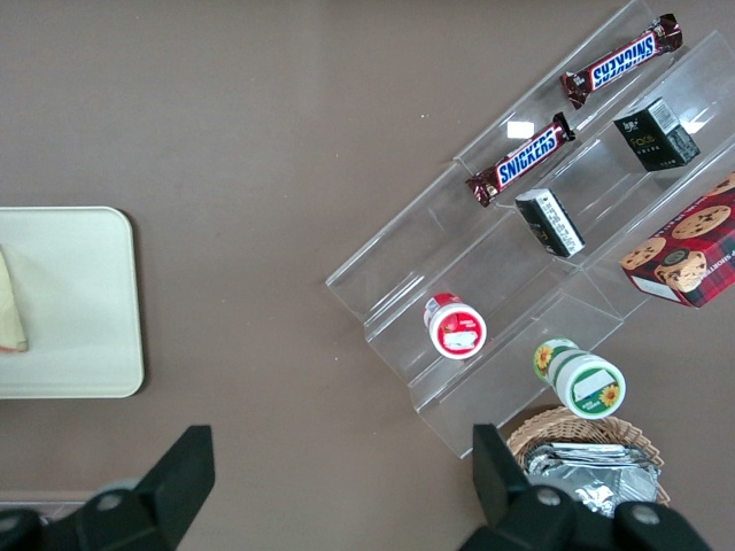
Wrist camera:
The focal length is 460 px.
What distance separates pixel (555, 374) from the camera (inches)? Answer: 16.1 inches
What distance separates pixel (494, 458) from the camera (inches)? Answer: 4.6 inches
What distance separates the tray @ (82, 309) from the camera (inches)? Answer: 23.9 inches
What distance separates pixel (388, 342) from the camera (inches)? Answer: 23.4 inches
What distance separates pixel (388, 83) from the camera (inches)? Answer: 22.1 inches
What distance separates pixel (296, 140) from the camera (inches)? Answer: 22.5 inches
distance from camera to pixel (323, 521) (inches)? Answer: 25.6 inches
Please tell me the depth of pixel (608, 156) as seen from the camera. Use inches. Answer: 22.4 inches
